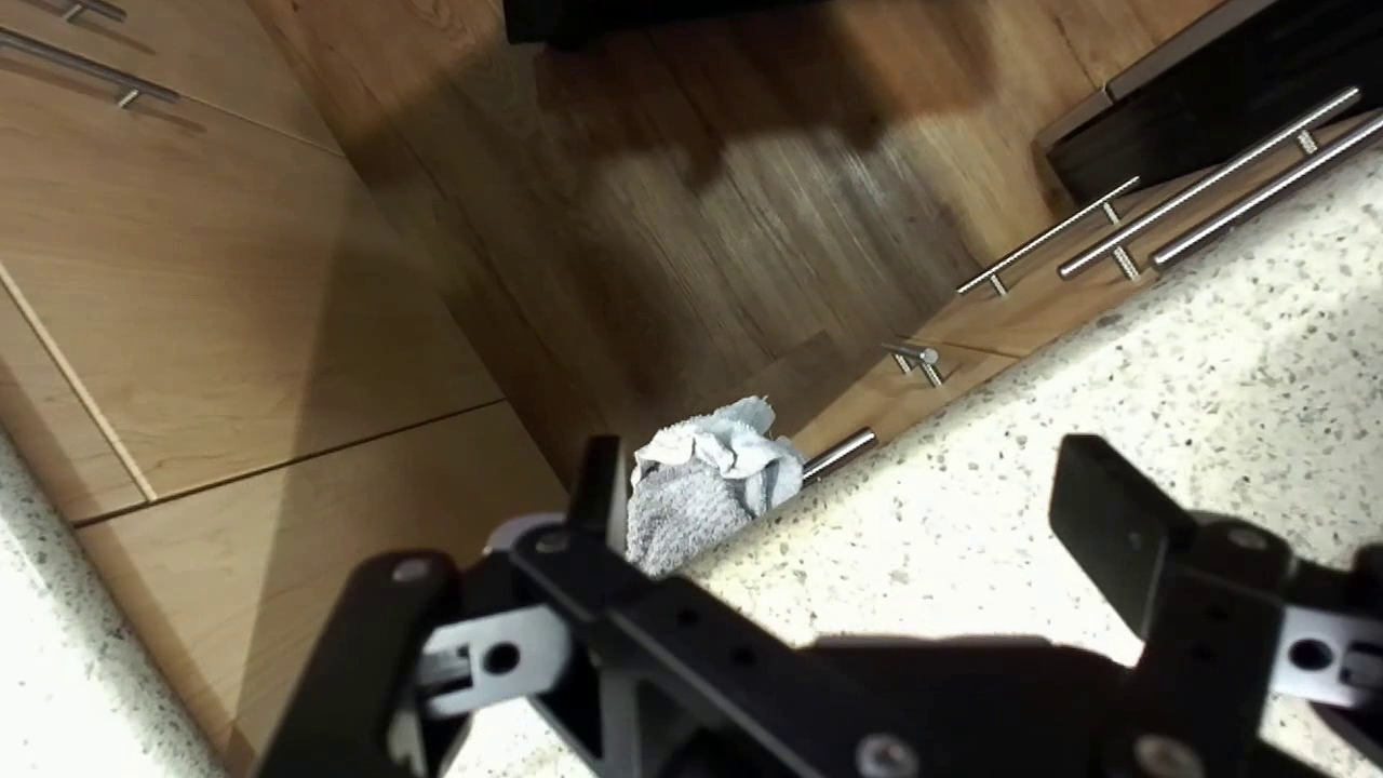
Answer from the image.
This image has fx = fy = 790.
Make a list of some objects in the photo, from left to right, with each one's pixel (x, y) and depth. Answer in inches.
wooden cabinet: [78, 468]; 17.7 in
wooden cabinet: [216, 53]; 36.6 in
wooden cabinet: [226, 294]; 26.5 in
wooden cabinet: [229, 589]; 19.5 in
gray cloth towel: [699, 481]; 16.9 in
wooden cabinet: [981, 333]; 26.5 in

